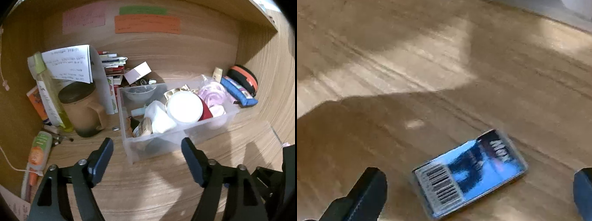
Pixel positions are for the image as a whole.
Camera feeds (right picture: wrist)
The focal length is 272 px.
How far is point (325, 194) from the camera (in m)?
0.12
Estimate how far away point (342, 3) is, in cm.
23.3
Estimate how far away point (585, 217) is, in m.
0.10
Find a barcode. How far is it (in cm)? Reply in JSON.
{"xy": [439, 187], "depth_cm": 11.7}
